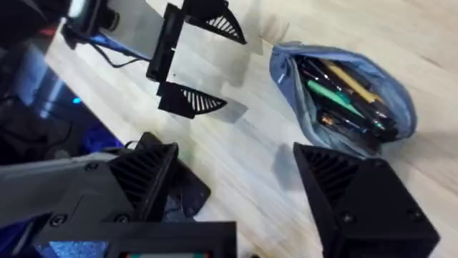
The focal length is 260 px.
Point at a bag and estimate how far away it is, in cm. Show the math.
Location: (343, 107)
Edge pixels: (276, 84), (416, 119)
Apparent size = √((416 - 276)² + (119 - 84)²) = 144 px
Actual size ≈ 19.6 cm
Distance from the camera = focal length × actual size / apparent size = 260 × 19.6 / 144 = 35.4 cm
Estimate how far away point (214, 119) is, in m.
0.51
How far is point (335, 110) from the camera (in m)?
0.39
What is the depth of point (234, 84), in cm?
49.5
